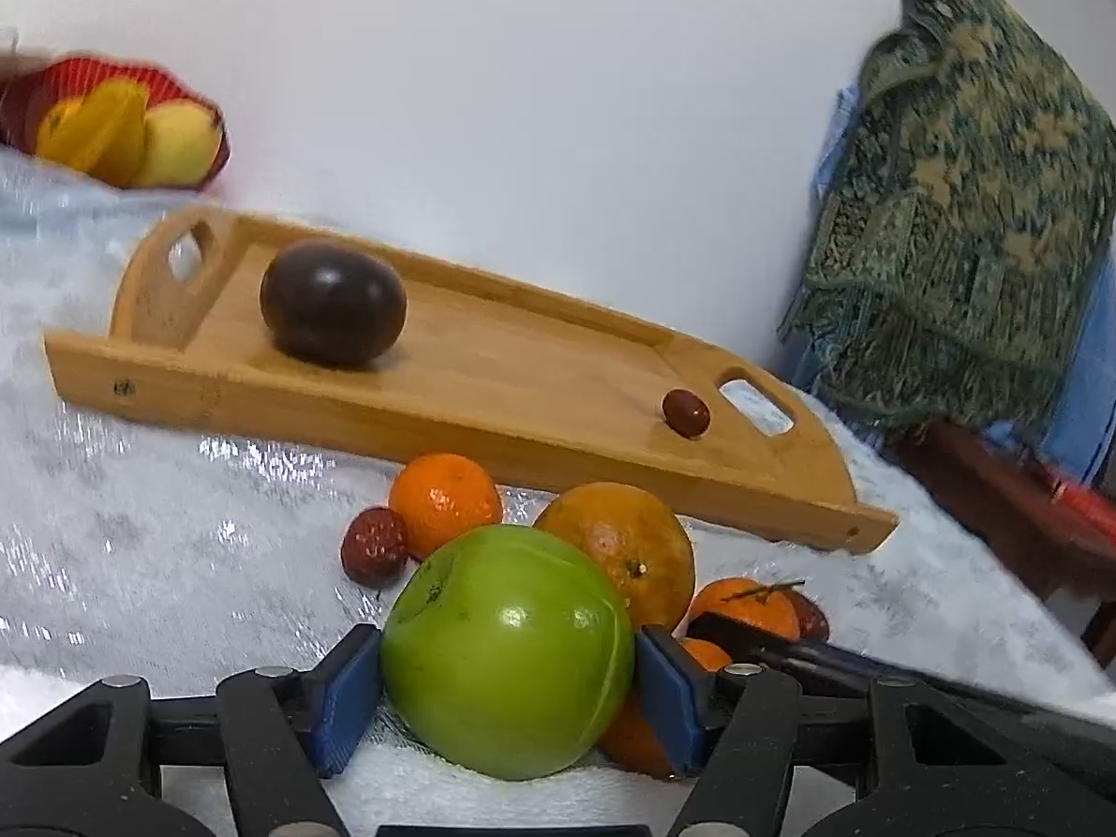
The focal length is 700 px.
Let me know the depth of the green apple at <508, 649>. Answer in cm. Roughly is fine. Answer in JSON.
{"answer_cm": 13}
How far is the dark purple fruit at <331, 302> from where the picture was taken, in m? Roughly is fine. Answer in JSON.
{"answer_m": 0.28}
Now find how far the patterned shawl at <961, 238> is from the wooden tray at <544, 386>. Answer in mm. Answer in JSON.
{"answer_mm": 769}
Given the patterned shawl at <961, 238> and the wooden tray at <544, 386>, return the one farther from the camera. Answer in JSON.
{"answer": "patterned shawl"}
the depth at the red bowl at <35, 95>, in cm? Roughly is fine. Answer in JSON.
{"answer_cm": 43}
